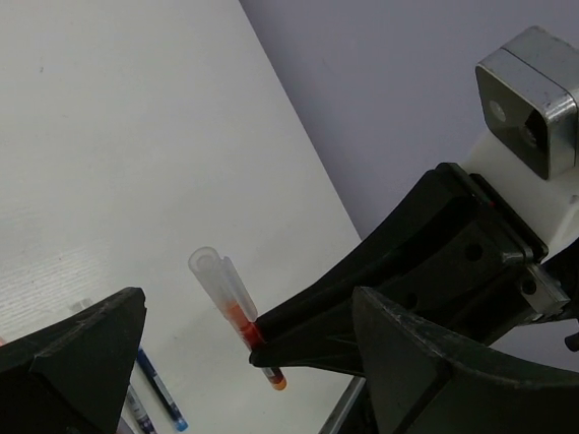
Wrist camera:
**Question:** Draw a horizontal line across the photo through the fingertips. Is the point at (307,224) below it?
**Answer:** No.

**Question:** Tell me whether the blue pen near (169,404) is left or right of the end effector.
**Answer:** My answer: left.

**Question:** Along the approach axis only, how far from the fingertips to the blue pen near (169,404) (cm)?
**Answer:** About 3.6cm along the axis.

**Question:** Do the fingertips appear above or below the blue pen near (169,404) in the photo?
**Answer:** In the photo, the fingertips are above the blue pen near (169,404).

